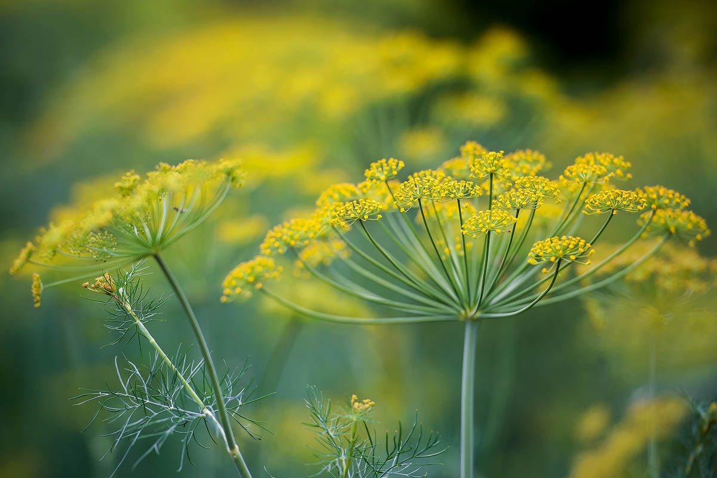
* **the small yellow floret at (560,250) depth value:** 18.3 cm.
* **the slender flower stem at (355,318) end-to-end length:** 5.8 cm.
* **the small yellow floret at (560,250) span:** 1.6 cm.
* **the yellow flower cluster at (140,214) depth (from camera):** 18.4 cm.
